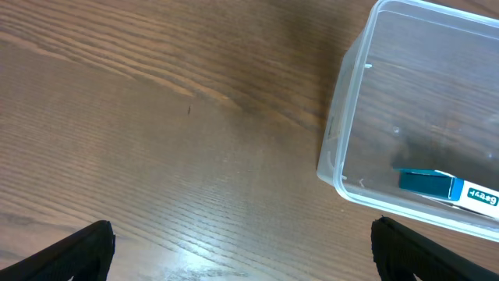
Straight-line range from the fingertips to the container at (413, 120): 0.301 m.
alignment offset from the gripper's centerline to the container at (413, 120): Right: 0.201 m / down: 0.042 m.
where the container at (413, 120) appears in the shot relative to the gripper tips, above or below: Above.
